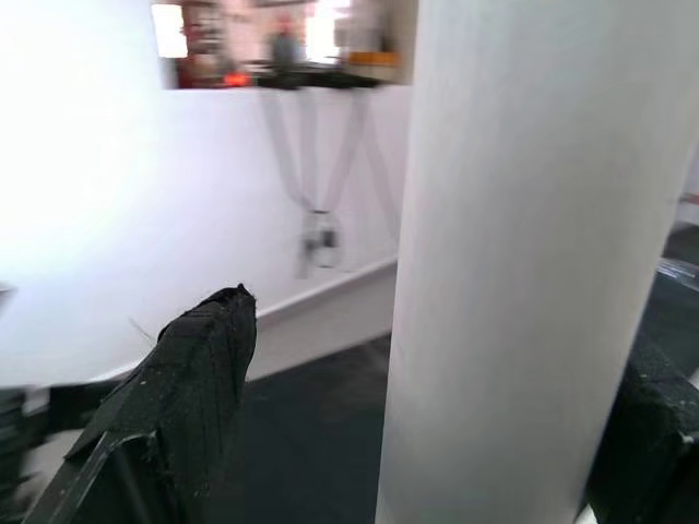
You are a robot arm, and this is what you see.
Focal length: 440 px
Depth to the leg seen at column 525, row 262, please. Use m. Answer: Roughly 0.056 metres
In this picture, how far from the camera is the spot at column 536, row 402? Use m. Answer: Roughly 0.062 metres
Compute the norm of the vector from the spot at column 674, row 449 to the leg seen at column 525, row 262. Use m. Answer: Roughly 0.034 metres
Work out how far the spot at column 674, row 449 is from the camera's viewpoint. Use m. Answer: Roughly 0.061 metres
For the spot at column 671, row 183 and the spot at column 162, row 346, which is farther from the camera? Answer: The spot at column 162, row 346
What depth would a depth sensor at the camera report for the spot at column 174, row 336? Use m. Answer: Roughly 0.080 metres
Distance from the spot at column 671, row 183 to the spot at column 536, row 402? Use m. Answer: Roughly 0.033 metres
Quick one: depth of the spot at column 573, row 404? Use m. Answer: Roughly 0.064 metres
